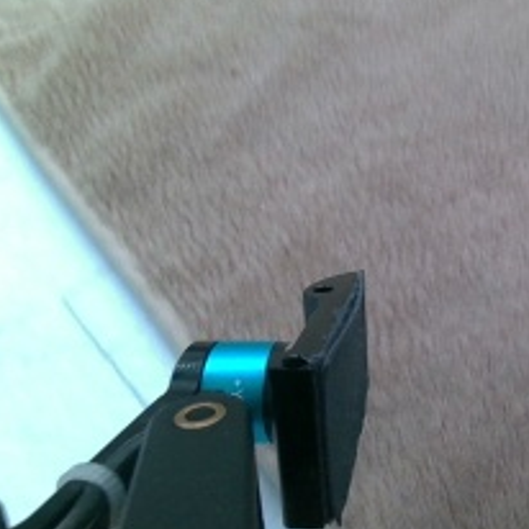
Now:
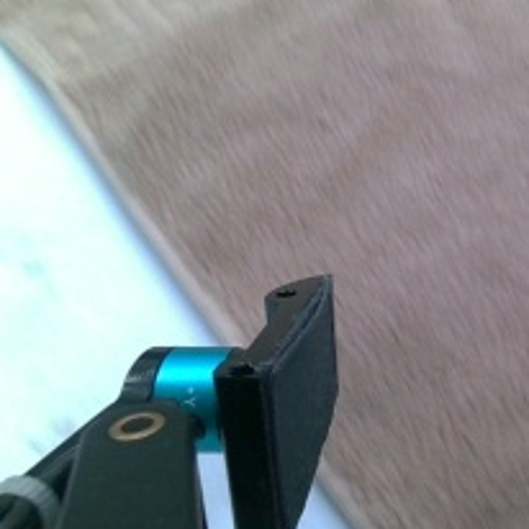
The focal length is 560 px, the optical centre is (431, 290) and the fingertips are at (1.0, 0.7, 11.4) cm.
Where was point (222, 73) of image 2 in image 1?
[138, 33]
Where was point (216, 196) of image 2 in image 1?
[122, 139]
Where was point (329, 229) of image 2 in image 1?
[234, 164]
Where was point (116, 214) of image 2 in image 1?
[26, 163]
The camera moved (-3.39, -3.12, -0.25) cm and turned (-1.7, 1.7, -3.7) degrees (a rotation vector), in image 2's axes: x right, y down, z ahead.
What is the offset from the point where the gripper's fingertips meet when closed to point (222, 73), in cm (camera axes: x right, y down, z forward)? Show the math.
Match in image 1: (138, 33)
Lens distortion: small
Without the rotation = (138, 33) rotated by (1.7, -1.7, 3.7) degrees = (130, -11)
Shift in x = 130 - 222 = -92 px
Pixels from centre = 130 - 431 = -301 px
Depth = (focal length * move right - pixels from centre * move ahead) / shift = (560 * (-3.39) - (-301) * (-0.25)) / (-92) = (-1898.4 - 75.25) / (-92) = -1973.65 / (-92) = 21.5 cm
Right of the camera = (x - centre x) * depth / focal length = (222 - 431) * 21.5 / 560 = -8.0 cm
Down from the camera = (y - centre y) * depth / focal length = (73 - 290) * 21.5 / 560 = -8.3 cm
Offset = (right, down, depth) - fingertips = (-8.0, -8.3, 21.5) - (1.0, 0.7, 11.4) = (-9.0, -9.0, 10.1) cm
Between the fingers? no
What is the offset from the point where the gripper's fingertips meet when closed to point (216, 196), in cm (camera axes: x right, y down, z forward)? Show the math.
Match in image 1: (122, 139)
Lens distortion: small
Without the rotation = (122, 139) rotated by (1.7, -1.7, 3.7) degrees = (108, 98)
Shift in x = 108 - 216 = -108 px
Pixels from centre = 108 - 431 = -323 px
Depth = (focal length * move right - pixels from centre * move ahead) / shift = (560 * (-3.39) - (-323) * (-0.25)) / (-108) = (-1898.4 - 80.75) / (-108) = -1979.15 / (-108) = 18.3 cm
Right of the camera = (x - centre x) * depth / focal length = (216 - 431) * 18.3 / 560 = -7.0 cm
Down from the camera = (y - centre y) * depth / focal length = (196 - 290) * 18.3 / 560 = -3.1 cm
Offset = (right, down, depth) - fingertips = (-7.0, -3.1, 18.3) - (1.0, 0.7, 11.4) = (-8.0, -3.8, 6.9) cm
Between the fingers? no
